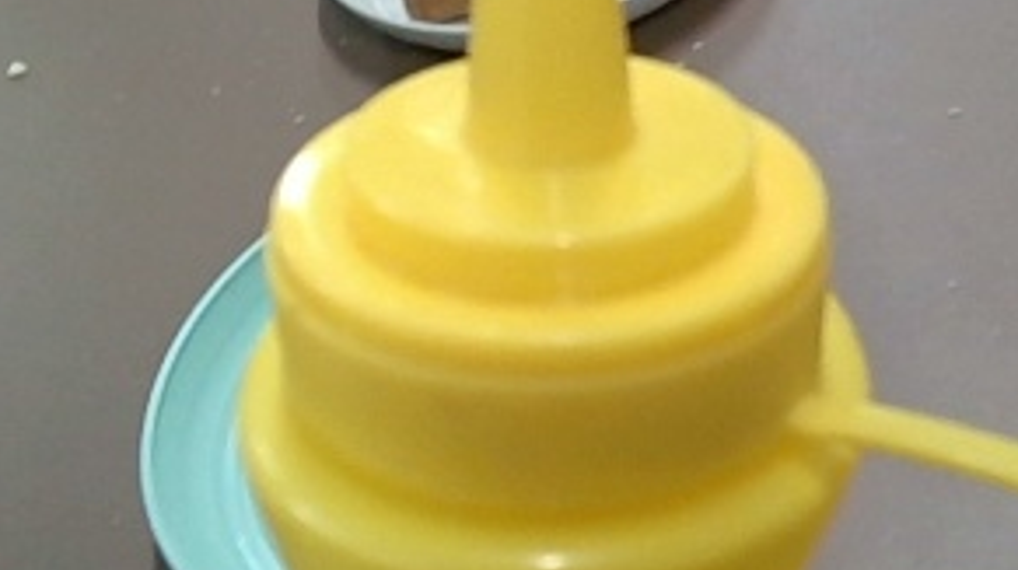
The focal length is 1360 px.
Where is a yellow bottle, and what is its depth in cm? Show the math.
Position in the image: (554, 316)
Opposite edges: (274, 288), (825, 519)
Size in pixels = sqrt((825 - 274)^2 + (519 - 288)^2) = 597 px
Physical size ≈ 3.6 cm
Distance = focal length * physical size / size in pixels = 1360 * 3.6 / 597 = 8.2 cm
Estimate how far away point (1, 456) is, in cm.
44.4
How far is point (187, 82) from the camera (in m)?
0.57
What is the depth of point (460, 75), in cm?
8.7
